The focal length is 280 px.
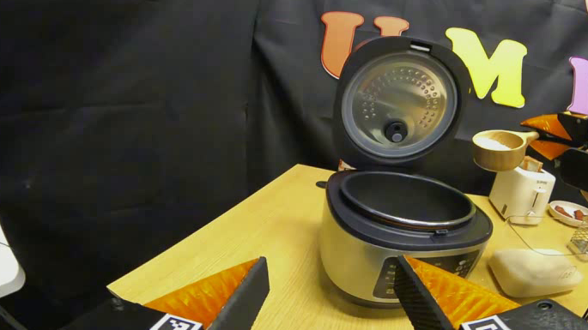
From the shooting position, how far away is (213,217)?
3.152ft

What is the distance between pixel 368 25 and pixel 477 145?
74.6cm

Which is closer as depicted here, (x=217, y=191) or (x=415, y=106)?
(x=415, y=106)

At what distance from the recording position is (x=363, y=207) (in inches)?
11.20

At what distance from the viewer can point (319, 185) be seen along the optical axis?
748 millimetres

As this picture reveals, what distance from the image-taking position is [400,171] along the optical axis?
423 mm

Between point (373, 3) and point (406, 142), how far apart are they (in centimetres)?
73.6

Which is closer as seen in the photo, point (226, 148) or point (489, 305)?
point (489, 305)

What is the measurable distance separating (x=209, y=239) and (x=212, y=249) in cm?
3.1

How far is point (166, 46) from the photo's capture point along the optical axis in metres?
0.668

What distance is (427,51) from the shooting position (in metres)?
0.327

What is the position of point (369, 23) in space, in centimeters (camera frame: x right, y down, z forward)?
(24.8, -56.7, 81.7)

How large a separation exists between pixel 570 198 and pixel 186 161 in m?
1.521

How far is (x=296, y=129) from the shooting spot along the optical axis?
98.6 cm

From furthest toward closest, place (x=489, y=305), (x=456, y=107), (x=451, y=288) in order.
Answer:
(x=456, y=107), (x=451, y=288), (x=489, y=305)

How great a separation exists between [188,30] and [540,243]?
3.797 ft

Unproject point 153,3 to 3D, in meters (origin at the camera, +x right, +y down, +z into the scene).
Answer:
(-0.437, -0.498, 0.577)

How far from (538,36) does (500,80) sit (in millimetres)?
307

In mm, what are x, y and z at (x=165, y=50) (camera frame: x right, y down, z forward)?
(-393, -362, 670)

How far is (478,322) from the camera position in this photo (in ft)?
0.203

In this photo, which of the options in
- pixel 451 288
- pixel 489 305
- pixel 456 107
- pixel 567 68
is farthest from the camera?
pixel 567 68

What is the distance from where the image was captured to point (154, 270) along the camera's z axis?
32.1cm

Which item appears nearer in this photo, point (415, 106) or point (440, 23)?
point (415, 106)
